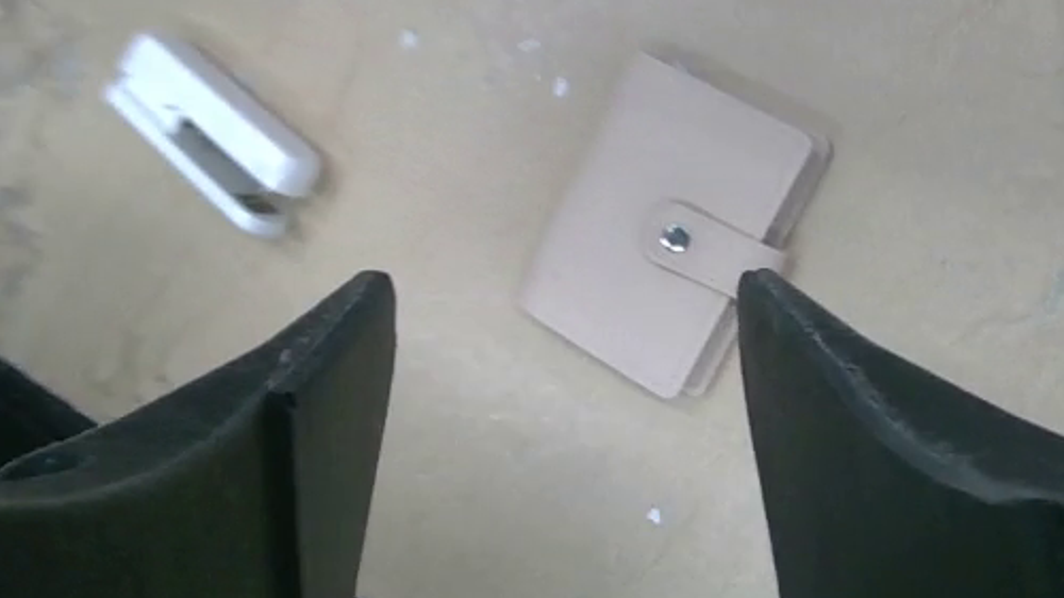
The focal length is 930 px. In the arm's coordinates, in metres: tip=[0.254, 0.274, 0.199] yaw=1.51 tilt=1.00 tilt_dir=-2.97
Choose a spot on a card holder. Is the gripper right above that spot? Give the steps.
Card holder: at (699, 177)
Where the gripper would land: (756, 266)
Gap right in the picture ≈ -0.019 m
Gap up in the picture ≈ 0.032 m
Picture right, in the arm's axes = (cos(yaw), sin(yaw)) = (cos(1.51), sin(1.51)) = (0.061, 0.998)
Picture up, in the arm's axes = (-sin(yaw), cos(yaw)) = (-0.998, 0.061)
Move = gap right * picture right + gap up * picture up = -0.019 * (0.061, 0.998) + 0.032 * (-0.998, 0.061) = (-0.033, -0.017) m
Target = tip + move = (0.254, 0.274) + (-0.033, -0.017) = (0.221, 0.257) m
Distance to move = sqrt((-0.033)^2 + (-0.017)^2) = 0.037 m
Lined up (within 0.02 m)? 0.037 >= 0.02, so no
